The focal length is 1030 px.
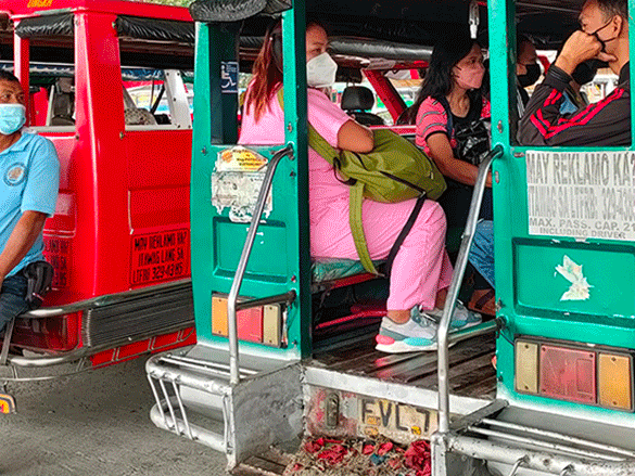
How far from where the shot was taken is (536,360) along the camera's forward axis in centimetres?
302

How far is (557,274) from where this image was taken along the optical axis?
298cm

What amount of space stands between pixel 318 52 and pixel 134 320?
1859 mm

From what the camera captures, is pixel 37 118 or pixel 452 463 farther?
pixel 37 118

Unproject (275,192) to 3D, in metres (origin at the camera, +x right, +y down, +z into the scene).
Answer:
(-0.15, -0.17, 3.76)

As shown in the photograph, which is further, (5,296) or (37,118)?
(37,118)

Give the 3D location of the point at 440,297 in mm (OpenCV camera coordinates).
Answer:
(501, 243, 4170)

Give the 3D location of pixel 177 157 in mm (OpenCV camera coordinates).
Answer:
(-720, -416, 5366)

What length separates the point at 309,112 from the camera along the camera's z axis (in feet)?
12.4

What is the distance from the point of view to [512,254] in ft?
10.1

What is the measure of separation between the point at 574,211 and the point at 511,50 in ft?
1.76

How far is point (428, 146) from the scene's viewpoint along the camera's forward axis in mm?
4285

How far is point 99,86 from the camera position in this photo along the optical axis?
195 inches

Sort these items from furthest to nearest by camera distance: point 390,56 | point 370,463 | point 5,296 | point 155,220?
point 390,56, point 155,220, point 5,296, point 370,463

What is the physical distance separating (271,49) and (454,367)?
1348mm

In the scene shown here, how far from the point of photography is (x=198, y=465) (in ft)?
15.1

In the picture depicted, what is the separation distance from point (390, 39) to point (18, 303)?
238 centimetres

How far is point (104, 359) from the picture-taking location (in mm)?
5033

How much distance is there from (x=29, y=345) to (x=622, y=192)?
126 inches

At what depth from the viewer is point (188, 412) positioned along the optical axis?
3945mm

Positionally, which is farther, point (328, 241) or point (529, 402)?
point (328, 241)

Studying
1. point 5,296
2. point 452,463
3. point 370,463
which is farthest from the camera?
point 5,296

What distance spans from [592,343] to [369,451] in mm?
945
